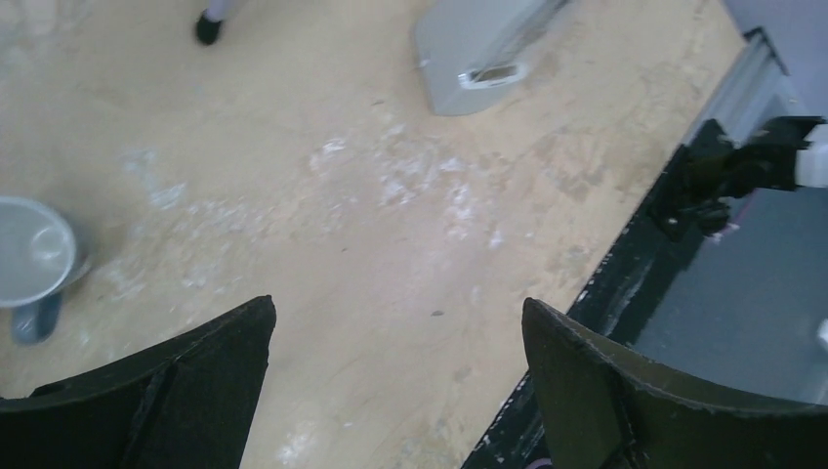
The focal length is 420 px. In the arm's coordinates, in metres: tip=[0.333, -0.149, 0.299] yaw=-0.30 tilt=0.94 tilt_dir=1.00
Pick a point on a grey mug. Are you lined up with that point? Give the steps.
Grey mug: pixel (34, 254)
Spot straight below the gripper: (311, 277)
Gap right in the picture ≈ -0.216 m
Gap up in the picture ≈ 0.021 m
Picture right, in the arm's axes = (cos(yaw), sin(yaw)) = (cos(-0.30), sin(-0.30)) = (0.955, -0.296)
Picture up, in the arm's axes = (-sin(yaw), cos(yaw)) = (0.296, 0.955)
Move = gap right × picture right + gap up × picture up = -0.216 × (0.955, -0.296) + 0.021 × (0.296, 0.955) = (-0.200, 0.084) m
Target = tip + move = (0.333, -0.149) + (-0.200, 0.084) = (0.133, -0.065) m
Length of the move = √((-0.200)² + 0.084²) = 0.217 m
Lined up (within 0.02 m)? 0.217 ≥ 0.02, so no
